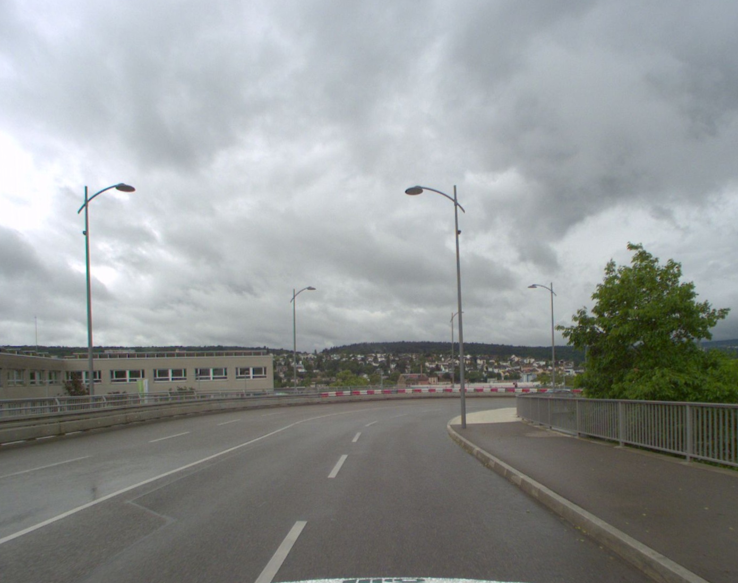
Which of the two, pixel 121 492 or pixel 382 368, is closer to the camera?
pixel 121 492

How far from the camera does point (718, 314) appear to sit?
1283 cm

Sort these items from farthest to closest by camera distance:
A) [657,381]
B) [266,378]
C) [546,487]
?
[266,378] → [657,381] → [546,487]

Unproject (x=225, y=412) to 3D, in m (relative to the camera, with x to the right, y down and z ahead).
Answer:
(-8.08, 6.72, 28.48)

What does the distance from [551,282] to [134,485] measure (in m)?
33.2

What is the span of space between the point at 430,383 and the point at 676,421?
41.3 m

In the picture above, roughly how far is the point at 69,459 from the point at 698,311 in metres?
15.6

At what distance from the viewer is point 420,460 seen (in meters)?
10.4

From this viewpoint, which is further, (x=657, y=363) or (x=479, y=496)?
(x=657, y=363)

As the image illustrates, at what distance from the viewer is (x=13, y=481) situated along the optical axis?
8319mm

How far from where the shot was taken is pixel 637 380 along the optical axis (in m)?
12.3

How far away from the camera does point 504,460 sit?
9313mm

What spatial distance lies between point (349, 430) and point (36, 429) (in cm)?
962

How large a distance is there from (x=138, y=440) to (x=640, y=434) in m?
13.5

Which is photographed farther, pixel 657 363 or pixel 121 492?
pixel 657 363

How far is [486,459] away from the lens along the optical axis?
10232mm

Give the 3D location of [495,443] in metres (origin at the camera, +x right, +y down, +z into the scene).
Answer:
(3.18, 3.72, 12.38)

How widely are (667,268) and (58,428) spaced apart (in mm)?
17975

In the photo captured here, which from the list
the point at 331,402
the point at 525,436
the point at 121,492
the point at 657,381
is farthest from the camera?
the point at 331,402

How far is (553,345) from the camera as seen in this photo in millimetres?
35583

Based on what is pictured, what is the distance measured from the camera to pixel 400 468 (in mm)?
9386

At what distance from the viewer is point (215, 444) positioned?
44.6 feet

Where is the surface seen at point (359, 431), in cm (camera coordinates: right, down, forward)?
(-31, 483, 1744)
